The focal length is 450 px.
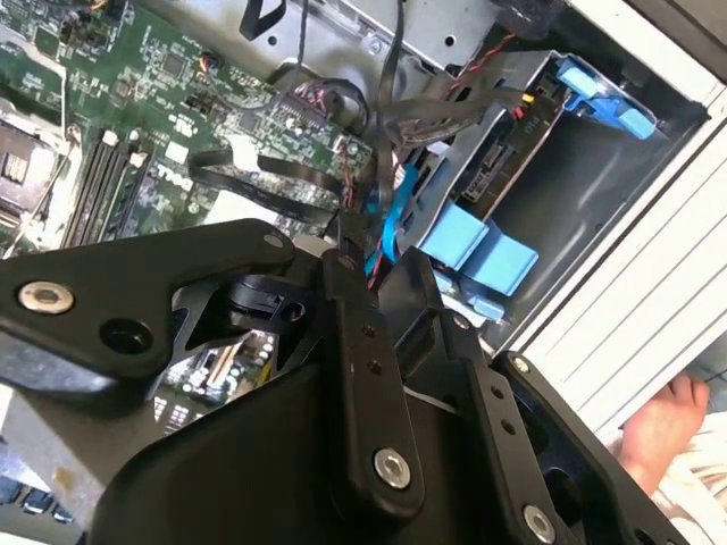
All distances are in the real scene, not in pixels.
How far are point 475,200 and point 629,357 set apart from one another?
0.34 meters

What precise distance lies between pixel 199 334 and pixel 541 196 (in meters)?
0.23

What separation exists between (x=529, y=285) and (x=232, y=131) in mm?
223

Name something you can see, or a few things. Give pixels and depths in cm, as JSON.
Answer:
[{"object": "disk", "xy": [495, 172], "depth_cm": 20.3}]

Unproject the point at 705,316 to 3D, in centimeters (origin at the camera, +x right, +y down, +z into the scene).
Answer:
(32.6, 4.2, 42.2)

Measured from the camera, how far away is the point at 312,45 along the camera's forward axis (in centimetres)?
30.4

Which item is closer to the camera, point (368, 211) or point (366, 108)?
point (368, 211)

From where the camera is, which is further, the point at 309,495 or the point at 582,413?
the point at 582,413

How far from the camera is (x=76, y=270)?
0.07m

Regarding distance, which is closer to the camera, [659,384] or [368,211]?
[368,211]

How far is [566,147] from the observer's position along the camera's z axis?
26.7 cm

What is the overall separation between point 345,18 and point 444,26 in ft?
0.33

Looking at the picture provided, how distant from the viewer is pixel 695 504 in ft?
2.02

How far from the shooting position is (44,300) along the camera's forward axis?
0.210ft

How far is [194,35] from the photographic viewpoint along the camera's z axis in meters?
0.29

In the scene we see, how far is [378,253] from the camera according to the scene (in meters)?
0.27

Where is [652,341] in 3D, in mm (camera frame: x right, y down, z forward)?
(282, 67, 432)

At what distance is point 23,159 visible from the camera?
0.32 m
